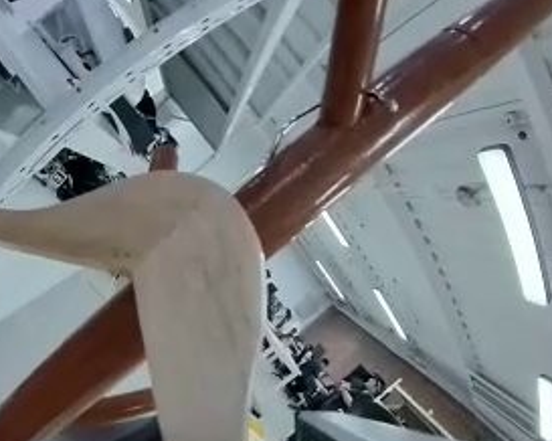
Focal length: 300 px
Input: Pick the farther one: the point at (x=443, y=205) or the point at (x=51, y=423).
Output: point at (x=443, y=205)
Input: Relative to the point at (x=399, y=100), how far back does the point at (x=174, y=90) sit? (Unit: mm) Roughly is fine. Digits only.
Output: 1579
Input: Which of the point at (x=439, y=284) and the point at (x=314, y=158) is at the front, depth-wise?
Output: point at (x=314, y=158)
